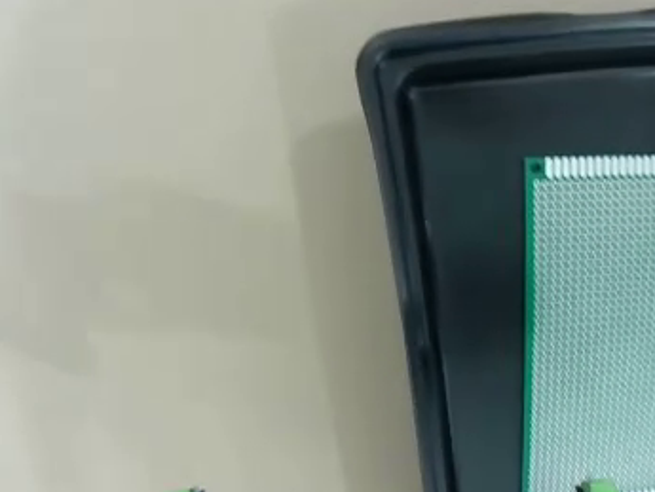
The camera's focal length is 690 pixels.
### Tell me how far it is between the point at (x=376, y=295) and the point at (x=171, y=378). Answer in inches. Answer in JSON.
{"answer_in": 2.7}

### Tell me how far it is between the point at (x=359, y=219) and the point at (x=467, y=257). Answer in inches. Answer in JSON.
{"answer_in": 1.3}

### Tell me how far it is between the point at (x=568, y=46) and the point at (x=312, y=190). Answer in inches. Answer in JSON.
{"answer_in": 3.2}

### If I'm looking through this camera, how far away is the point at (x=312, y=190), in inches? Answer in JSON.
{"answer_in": 7.7}

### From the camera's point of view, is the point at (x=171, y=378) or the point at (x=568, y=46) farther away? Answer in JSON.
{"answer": "point at (x=171, y=378)"}

